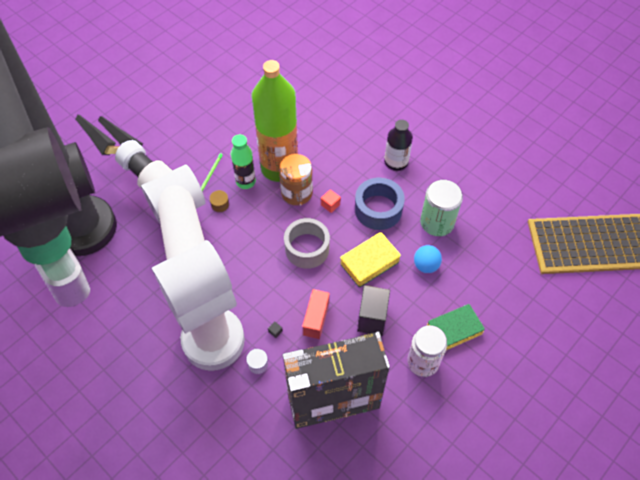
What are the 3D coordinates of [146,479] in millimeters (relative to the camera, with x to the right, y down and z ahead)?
(-305, 422, 1208)

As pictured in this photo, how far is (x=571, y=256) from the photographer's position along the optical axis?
1.423 m

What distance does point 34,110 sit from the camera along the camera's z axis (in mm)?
1127

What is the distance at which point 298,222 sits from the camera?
1430 mm

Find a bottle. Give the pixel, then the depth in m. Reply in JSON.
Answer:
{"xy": [242, 163], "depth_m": 1.454}

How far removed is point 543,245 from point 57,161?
1.017 metres

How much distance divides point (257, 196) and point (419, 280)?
1.322 ft

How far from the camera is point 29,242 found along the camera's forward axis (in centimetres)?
83.0

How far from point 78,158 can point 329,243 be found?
528 mm

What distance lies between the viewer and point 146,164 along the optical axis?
140.4 cm

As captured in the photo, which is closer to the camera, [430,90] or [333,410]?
[333,410]

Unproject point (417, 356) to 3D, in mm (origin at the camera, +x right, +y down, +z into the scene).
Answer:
(176, 210, 1239)

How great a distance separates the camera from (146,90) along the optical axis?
1.687 m

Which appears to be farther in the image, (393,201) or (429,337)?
(393,201)

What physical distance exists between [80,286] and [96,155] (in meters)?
0.760

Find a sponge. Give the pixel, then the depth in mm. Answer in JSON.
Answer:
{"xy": [458, 325], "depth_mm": 1334}

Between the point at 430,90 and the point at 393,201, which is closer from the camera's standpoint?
the point at 393,201

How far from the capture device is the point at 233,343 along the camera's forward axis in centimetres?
130.4

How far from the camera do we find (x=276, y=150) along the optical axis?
1447 mm
